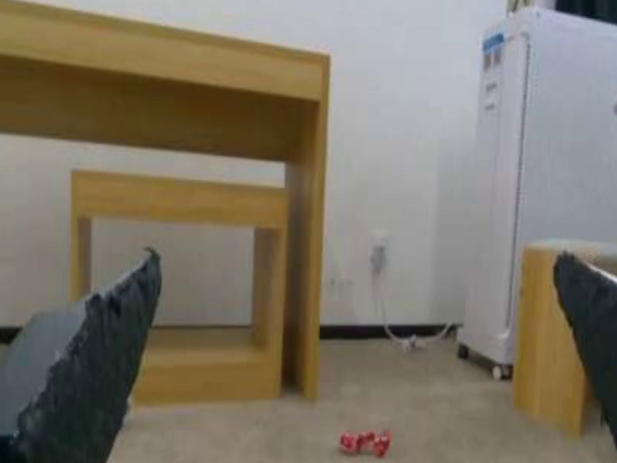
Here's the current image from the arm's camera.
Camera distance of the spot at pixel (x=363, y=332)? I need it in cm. 221.0 cm.
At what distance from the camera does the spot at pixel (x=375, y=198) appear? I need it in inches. 87.7 in.
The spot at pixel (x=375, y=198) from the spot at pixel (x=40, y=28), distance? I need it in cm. 141.1 cm.
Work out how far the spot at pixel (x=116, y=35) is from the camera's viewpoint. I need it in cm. 128.8 cm.
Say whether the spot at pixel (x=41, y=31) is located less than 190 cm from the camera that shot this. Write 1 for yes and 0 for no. 1
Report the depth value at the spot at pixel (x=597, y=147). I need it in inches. 72.0 in.
